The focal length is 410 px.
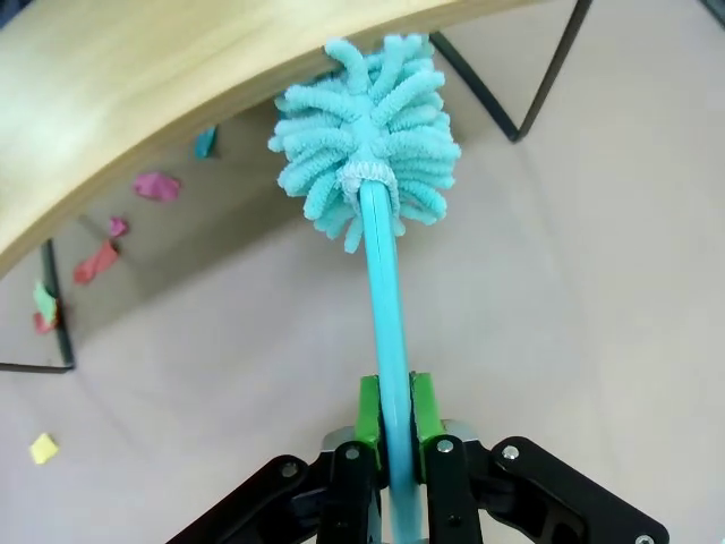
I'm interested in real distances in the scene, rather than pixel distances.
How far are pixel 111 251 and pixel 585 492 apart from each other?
1.123ft

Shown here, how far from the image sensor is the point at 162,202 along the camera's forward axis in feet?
0.970

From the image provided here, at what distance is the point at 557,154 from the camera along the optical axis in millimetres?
283

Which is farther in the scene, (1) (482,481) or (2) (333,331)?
(2) (333,331)

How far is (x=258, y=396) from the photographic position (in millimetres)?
260

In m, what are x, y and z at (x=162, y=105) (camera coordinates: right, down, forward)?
(-0.072, -0.061, 0.124)

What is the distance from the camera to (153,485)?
249 mm

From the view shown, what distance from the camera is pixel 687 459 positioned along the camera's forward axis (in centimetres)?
22.8

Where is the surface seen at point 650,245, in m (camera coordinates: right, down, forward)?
(0.219, -0.026, 0.265)

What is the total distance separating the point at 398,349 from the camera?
12.5 cm

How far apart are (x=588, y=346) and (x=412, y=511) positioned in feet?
0.642

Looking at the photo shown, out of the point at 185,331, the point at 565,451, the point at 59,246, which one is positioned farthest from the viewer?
the point at 59,246

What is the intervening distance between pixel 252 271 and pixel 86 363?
16.2 centimetres

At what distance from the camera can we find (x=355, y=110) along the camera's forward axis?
0.129 meters

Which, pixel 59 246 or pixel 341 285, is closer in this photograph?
pixel 341 285

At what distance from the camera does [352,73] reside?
0.415ft

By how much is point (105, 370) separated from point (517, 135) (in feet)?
1.191

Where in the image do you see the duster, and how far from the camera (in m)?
(368, 136), 0.130 m
